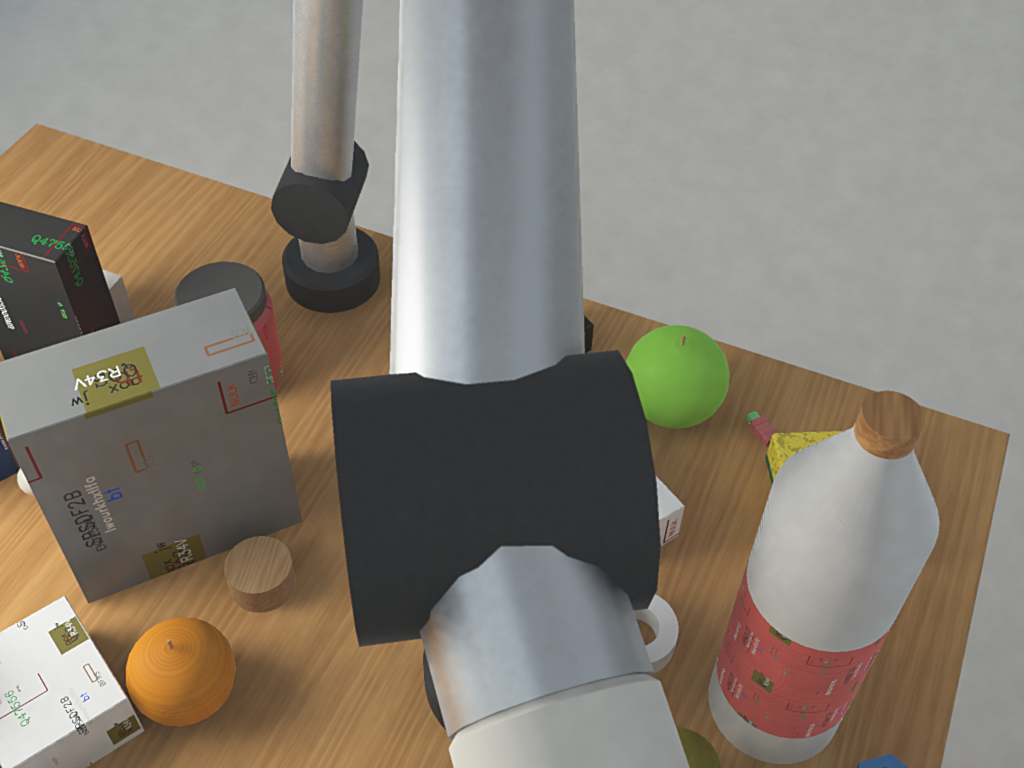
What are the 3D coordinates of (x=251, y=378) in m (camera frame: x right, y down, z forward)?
(-0.166, -0.004, 0.762)

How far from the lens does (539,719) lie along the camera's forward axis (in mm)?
331

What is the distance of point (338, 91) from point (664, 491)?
0.377m

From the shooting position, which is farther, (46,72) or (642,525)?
(46,72)

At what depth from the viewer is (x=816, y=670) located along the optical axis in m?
0.684

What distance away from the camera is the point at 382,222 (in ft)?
7.492

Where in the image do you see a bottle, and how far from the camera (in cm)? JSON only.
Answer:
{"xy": [824, 583], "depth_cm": 61.9}

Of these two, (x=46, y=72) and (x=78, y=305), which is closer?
(x=78, y=305)

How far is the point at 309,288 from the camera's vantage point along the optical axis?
1.013 m

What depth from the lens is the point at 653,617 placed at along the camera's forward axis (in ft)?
2.744

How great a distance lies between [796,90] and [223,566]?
204.1 cm

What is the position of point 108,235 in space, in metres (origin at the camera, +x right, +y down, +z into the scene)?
(-0.369, -0.136, 1.095)

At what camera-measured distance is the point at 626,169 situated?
2.397 metres

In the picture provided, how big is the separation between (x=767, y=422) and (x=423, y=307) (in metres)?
0.620

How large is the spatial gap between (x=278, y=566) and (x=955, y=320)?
1.635m

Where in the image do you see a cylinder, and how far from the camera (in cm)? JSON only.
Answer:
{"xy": [260, 574], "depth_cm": 83.8}

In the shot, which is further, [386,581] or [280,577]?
[280,577]

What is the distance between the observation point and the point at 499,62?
16.02 inches

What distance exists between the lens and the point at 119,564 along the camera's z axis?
83.5 centimetres
